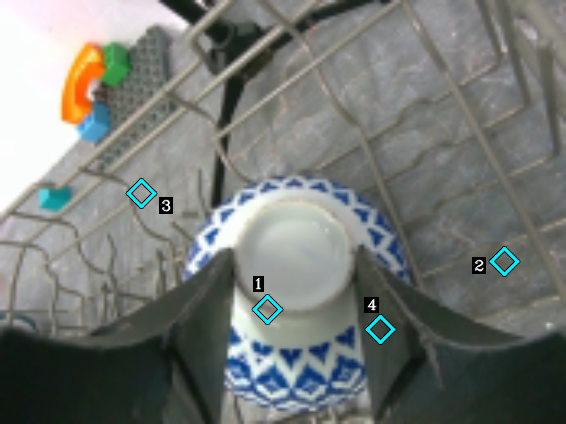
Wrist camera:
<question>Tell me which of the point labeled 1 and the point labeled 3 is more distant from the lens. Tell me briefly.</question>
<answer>My answer is the point labeled 3.</answer>
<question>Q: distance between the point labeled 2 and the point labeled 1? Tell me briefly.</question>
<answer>Best guess: 11.7 cm.</answer>
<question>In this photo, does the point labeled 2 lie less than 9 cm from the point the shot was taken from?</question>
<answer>No</answer>
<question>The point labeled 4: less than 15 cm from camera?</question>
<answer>Yes</answer>
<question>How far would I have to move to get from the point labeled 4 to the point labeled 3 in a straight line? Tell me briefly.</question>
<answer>Roughly 33.7 cm.</answer>
